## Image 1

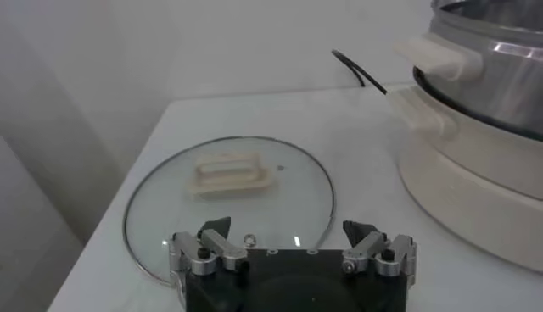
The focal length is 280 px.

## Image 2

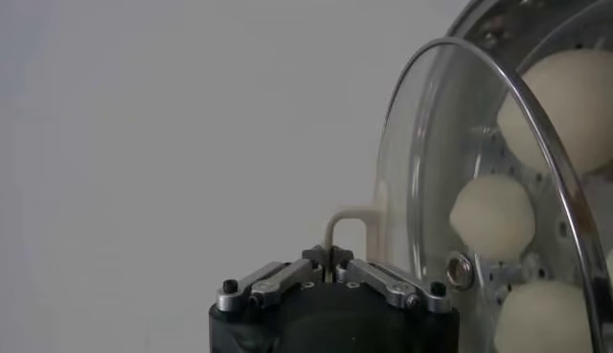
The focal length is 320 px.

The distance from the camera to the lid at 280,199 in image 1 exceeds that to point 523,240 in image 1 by 11.2 centimeters.
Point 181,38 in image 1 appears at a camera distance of 57.1 centimeters.
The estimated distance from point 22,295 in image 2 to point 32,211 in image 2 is 14.4 centimeters.
